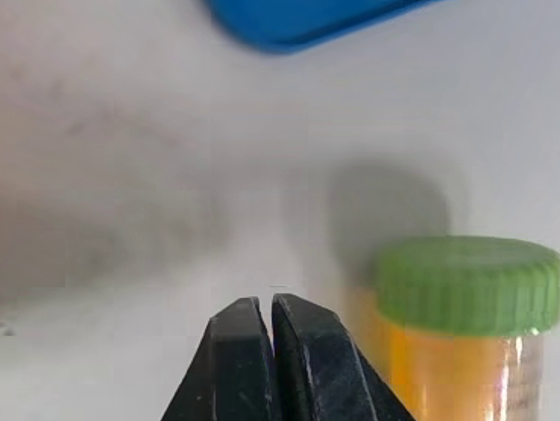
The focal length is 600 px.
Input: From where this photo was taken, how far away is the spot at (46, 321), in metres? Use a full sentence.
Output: The z-distance from the camera to the spot at (46, 321) is 0.107 m.
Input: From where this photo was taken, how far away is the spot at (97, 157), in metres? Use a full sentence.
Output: The z-distance from the camera to the spot at (97, 157) is 0.108 m.
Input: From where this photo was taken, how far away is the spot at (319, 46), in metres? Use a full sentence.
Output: The z-distance from the camera to the spot at (319, 46) is 0.123 m.
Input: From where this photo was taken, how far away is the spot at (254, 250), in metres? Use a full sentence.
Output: The z-distance from the camera to the spot at (254, 250) is 0.123 m.
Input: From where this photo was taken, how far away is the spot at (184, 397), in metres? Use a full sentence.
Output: The z-distance from the camera to the spot at (184, 397) is 0.071 m.
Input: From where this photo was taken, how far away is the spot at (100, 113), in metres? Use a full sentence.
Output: The z-distance from the camera to the spot at (100, 113) is 0.108 m.
